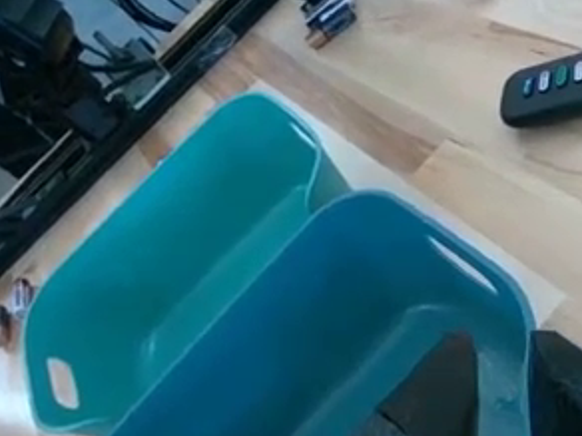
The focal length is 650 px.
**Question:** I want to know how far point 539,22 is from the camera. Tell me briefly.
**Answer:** Depth: 16 inches.

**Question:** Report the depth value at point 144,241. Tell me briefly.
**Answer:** 18 inches.

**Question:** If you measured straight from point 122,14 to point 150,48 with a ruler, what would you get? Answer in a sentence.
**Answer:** It's about 34 inches.

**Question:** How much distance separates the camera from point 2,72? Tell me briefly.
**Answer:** Depth: 26 inches.

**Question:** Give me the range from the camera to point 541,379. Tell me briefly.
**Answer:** 3 inches.

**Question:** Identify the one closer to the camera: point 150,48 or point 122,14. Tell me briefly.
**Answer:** Closer: point 150,48

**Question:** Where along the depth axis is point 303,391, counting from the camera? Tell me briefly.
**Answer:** Roughly 13 inches from the viewpoint.

